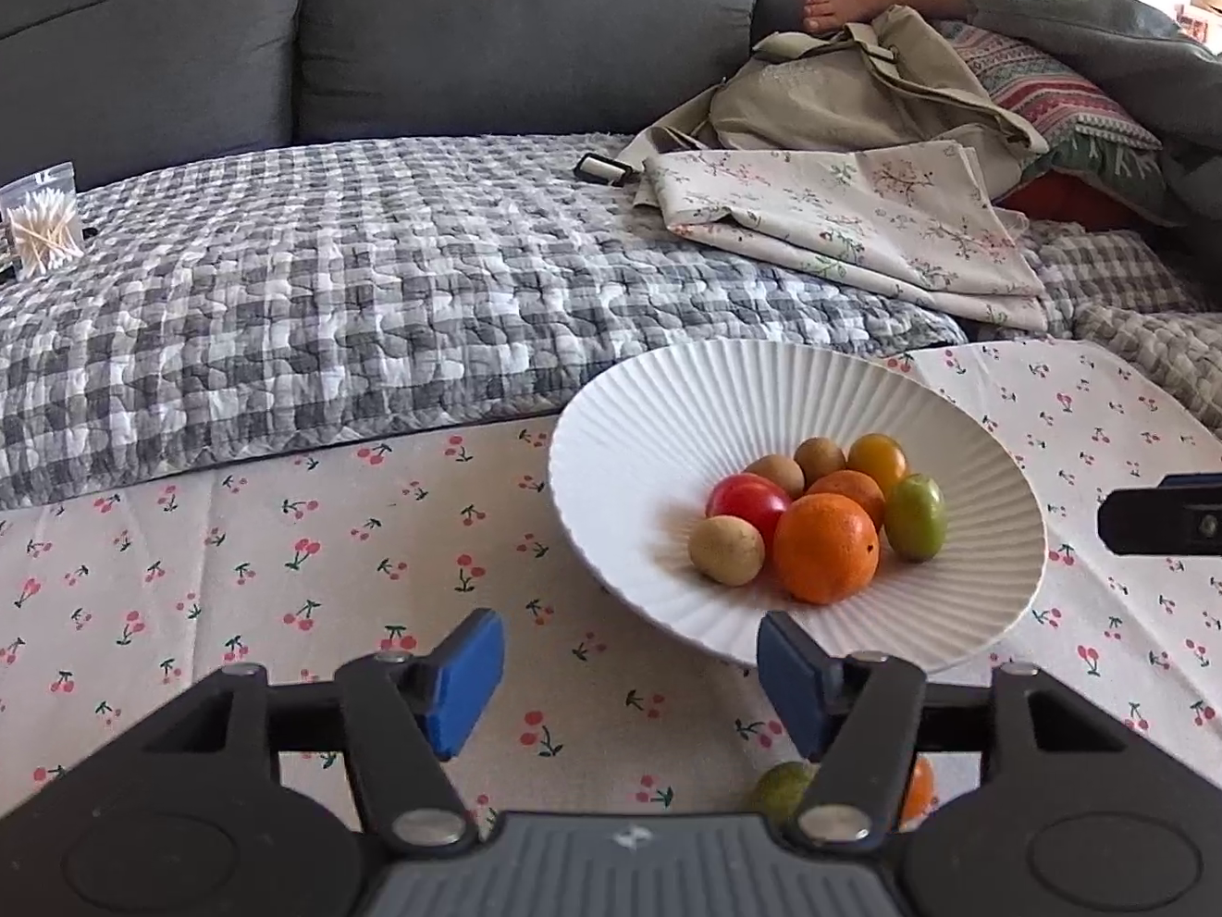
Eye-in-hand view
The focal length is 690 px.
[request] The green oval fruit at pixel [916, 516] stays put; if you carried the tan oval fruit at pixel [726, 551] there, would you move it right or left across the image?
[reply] Right.
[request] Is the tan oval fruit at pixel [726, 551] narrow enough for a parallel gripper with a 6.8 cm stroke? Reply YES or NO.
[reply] YES.
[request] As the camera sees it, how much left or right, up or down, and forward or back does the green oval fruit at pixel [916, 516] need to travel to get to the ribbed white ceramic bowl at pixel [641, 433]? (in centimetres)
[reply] Left: 11.0 cm; up: 3.5 cm; forward: 5.3 cm.
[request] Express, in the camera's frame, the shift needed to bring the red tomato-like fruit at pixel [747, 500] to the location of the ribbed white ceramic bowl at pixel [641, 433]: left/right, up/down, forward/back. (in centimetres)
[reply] Left: 4.1 cm; up: 2.8 cm; forward: 4.4 cm.
